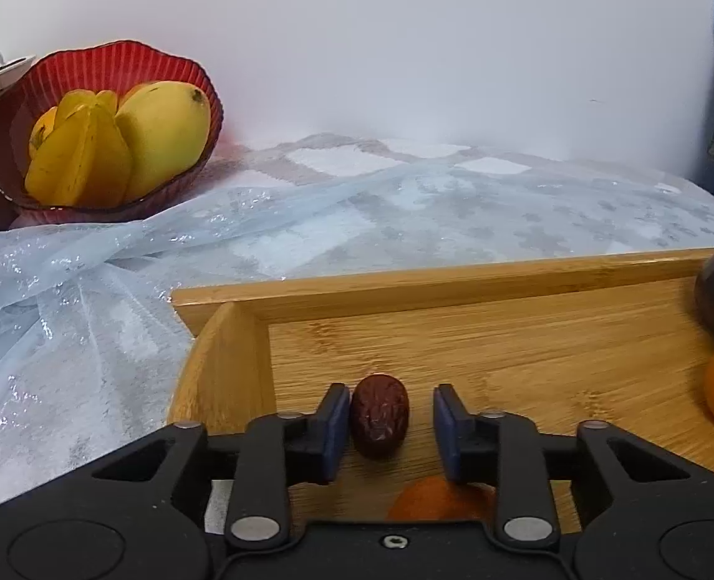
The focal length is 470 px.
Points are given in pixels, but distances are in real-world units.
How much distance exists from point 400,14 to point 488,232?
0.950 feet

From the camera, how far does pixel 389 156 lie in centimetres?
45.9

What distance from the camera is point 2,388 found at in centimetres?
17.2

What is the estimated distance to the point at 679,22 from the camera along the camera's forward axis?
447 millimetres

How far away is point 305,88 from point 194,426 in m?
0.455

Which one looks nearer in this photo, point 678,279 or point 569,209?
point 678,279

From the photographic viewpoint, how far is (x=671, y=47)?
0.471m

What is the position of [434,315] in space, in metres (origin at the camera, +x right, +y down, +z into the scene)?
(0.036, 0.012, 0.218)

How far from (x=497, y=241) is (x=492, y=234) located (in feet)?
0.035

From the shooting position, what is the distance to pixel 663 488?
6.0cm

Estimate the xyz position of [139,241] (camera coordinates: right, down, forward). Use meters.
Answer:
(-0.126, -0.027, 0.246)

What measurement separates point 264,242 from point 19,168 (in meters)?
0.222

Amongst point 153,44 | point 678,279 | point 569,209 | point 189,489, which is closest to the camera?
point 189,489

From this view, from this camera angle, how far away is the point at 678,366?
0.634 feet

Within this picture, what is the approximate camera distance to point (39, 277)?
8.59 inches

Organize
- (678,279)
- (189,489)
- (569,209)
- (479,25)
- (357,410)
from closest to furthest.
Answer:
1. (189,489)
2. (357,410)
3. (678,279)
4. (569,209)
5. (479,25)

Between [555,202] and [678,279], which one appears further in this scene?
[555,202]

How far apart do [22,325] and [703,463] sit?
1.110 feet

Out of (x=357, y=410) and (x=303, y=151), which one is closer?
(x=357, y=410)

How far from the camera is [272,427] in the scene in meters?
0.096

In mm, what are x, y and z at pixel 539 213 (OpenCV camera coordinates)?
(142, -60, 343)

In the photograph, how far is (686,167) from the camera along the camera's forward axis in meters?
0.593

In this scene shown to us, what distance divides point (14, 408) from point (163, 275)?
109 mm
